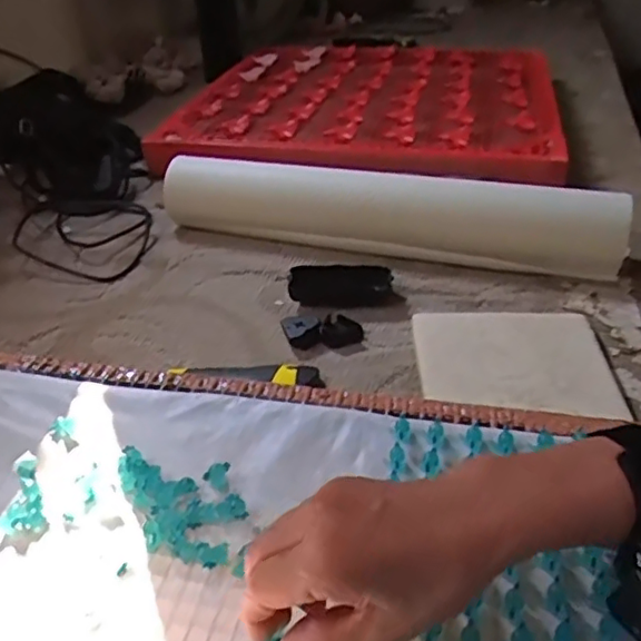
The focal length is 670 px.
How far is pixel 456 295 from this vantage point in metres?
0.71

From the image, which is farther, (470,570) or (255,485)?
(255,485)

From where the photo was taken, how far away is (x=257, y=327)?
673 mm

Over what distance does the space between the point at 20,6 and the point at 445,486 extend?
3.961ft

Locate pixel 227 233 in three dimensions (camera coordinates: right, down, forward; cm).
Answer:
(-11.4, -10.8, 82.0)

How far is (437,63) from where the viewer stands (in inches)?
48.06

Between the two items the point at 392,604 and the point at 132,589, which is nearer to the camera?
the point at 392,604

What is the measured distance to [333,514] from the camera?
299 millimetres

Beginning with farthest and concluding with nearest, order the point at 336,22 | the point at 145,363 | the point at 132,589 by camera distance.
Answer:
1. the point at 336,22
2. the point at 145,363
3. the point at 132,589

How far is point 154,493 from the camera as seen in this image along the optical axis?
432 millimetres

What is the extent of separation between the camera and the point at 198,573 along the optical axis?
15.52 inches

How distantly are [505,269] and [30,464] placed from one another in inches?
20.12

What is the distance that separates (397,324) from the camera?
67.8 cm

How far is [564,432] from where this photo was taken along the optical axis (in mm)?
460

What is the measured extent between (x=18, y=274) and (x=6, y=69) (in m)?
0.57

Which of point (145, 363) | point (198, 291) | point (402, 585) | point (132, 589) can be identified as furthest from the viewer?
point (198, 291)

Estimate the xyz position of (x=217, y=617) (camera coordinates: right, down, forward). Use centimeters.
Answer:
(-5.8, 16.6, 37.4)

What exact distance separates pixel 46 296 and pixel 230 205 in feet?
0.77

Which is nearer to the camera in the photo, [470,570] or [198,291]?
[470,570]

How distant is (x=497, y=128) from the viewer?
3.313 feet

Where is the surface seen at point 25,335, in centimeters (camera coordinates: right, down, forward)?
(-30.2, 1.5, 68.0)

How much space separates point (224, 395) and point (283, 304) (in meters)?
0.21

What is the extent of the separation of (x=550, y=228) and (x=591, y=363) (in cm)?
19.7
